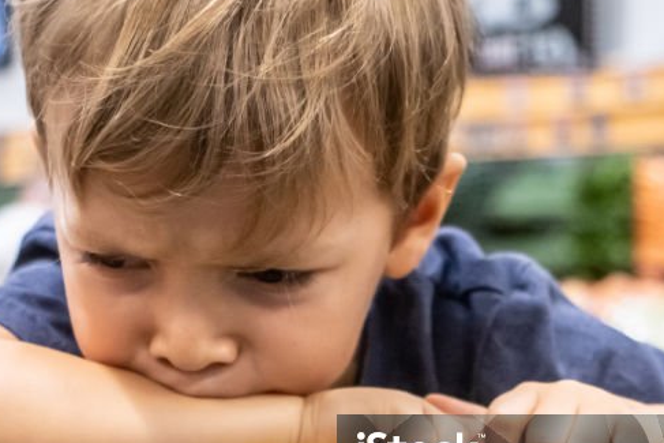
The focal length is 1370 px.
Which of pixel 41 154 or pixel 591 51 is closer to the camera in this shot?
pixel 41 154

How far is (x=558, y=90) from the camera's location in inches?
230

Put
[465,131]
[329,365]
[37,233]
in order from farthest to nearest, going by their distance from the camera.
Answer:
[465,131] → [37,233] → [329,365]

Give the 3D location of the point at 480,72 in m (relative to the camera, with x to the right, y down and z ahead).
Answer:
(0.40, -0.40, 3.78)

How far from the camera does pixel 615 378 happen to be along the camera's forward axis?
1.15 m

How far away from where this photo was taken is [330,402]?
0.89 meters

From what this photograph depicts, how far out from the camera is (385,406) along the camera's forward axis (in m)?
0.89

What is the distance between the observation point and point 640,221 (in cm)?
492

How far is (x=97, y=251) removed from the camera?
90 centimetres

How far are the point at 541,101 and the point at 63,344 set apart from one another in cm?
497

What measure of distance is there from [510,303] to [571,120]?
15.4 ft

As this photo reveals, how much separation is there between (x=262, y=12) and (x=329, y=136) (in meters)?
0.09

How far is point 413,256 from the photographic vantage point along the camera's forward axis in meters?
1.08

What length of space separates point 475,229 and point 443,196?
3.99 m

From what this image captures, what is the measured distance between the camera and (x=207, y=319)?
89 cm

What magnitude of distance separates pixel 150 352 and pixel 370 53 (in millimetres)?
242

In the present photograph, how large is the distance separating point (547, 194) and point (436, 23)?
4.08 meters

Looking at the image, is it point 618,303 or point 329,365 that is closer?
point 329,365

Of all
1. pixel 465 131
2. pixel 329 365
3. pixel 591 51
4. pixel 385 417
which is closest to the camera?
pixel 385 417

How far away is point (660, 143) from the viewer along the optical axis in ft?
17.8

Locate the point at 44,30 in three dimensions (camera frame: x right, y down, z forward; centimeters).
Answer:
(-20, -13, 92)

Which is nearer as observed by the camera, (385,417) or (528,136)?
(385,417)

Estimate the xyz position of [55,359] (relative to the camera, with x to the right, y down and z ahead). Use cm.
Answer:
(-18, 9, 87)
